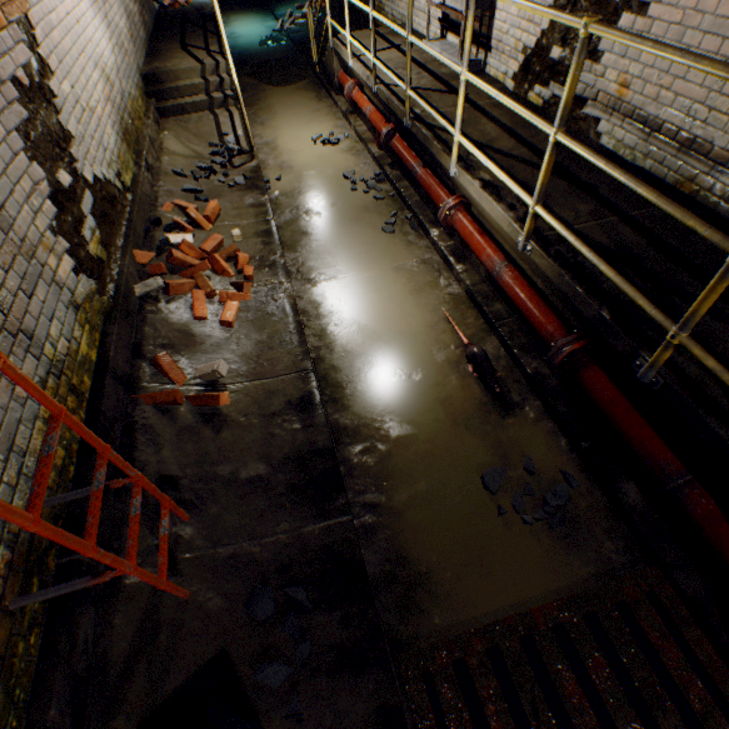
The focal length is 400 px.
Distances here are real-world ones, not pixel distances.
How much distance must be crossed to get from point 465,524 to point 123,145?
17.3 ft

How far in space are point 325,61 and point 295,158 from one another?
9.75 ft

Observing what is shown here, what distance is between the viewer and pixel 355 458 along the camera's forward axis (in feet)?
9.82

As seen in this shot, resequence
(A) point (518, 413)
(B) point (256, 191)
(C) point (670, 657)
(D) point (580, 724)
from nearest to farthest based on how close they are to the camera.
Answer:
1. (D) point (580, 724)
2. (C) point (670, 657)
3. (A) point (518, 413)
4. (B) point (256, 191)

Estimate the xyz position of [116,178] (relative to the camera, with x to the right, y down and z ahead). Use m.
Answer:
(-2.53, -1.90, 3.97)

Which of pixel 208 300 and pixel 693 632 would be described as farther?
pixel 208 300

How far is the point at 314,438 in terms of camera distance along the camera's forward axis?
297 cm

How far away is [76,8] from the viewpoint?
4014mm

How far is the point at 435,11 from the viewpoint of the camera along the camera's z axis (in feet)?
19.5

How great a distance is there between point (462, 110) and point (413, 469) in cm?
294

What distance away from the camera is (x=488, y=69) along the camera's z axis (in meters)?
5.11

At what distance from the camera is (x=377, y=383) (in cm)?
341

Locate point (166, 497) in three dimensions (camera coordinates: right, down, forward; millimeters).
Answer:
(-1095, 734, 2206)

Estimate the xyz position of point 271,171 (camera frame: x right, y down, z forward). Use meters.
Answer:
(-1.40, -2.90, 5.93)

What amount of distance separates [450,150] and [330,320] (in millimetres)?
2022

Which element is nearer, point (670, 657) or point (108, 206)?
point (670, 657)

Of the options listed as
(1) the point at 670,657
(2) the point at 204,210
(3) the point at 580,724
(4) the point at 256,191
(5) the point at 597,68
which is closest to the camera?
(3) the point at 580,724

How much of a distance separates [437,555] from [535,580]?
58cm

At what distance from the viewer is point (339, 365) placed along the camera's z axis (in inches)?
140

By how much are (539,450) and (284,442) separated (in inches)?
73.3

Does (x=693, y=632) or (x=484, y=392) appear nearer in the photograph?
(x=693, y=632)

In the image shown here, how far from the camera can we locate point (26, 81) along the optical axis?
103 inches

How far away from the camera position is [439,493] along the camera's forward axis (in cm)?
280
